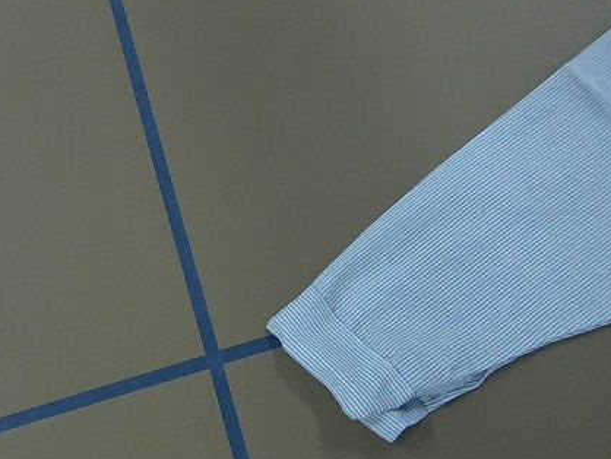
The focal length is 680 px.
camera-to-spot at 165,363 distance: 46 cm
depth at the spot at 370,104: 51 cm
the spot at 91,233 z distance from camera: 49 cm
line length the spot at 165,363 to the spot at 350,335: 13 cm
